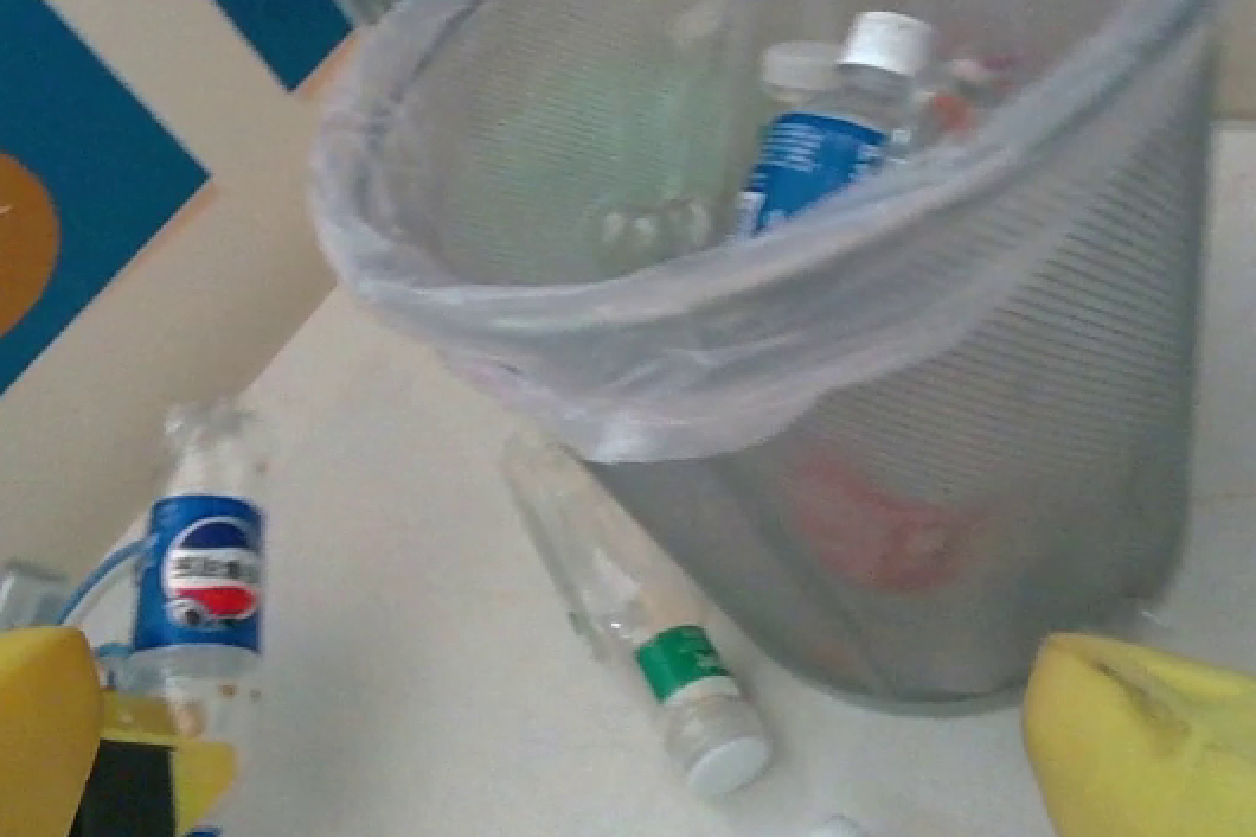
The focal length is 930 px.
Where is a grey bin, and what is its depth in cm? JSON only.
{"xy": [982, 392], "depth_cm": 22.8}
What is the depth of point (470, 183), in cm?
35.7
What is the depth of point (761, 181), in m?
0.335
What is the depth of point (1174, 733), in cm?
7.3
